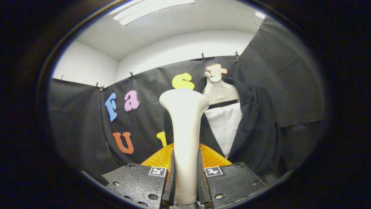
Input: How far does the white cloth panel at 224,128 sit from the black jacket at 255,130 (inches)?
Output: about 4.0 inches
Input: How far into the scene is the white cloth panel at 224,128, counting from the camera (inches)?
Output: about 10.0 inches
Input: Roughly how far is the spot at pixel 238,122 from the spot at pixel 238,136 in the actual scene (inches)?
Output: about 1.9 inches
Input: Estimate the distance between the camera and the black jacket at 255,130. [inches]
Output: about 8.6 inches
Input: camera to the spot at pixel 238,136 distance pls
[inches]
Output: about 8.8 inches
